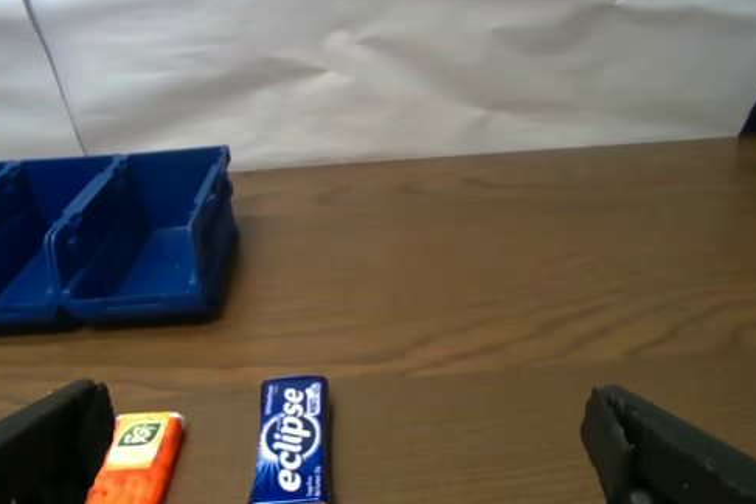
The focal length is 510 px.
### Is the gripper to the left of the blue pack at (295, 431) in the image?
nope

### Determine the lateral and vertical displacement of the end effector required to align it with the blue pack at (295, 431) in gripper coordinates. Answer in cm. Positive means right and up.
[-3.2, -14.5]

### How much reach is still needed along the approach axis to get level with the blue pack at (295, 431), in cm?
10.9

